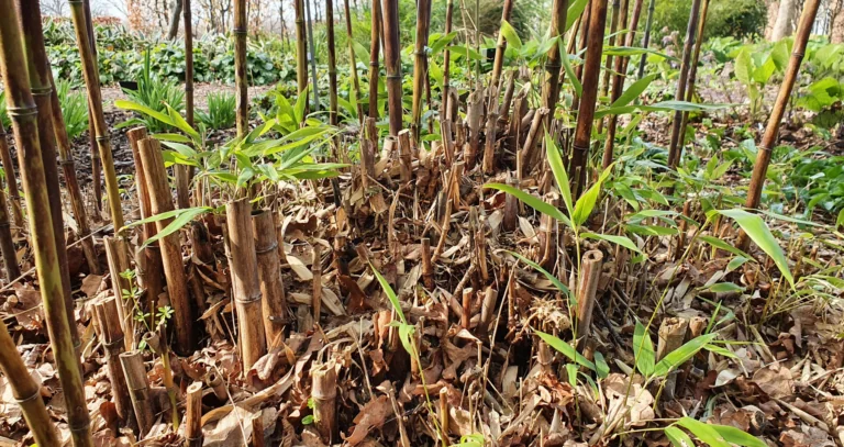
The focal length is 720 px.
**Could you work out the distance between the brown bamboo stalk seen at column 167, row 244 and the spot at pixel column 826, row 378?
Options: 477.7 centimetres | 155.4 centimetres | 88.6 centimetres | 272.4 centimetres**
88.6 centimetres

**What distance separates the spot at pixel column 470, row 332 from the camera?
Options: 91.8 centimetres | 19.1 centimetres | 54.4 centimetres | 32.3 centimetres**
91.8 centimetres

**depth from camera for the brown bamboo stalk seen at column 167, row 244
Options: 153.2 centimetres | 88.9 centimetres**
88.9 centimetres

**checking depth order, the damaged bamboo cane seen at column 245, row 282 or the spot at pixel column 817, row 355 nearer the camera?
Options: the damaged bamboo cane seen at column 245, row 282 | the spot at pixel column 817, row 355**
the damaged bamboo cane seen at column 245, row 282

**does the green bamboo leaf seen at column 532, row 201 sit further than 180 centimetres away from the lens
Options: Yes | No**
No

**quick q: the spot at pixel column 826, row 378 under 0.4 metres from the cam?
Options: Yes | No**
No

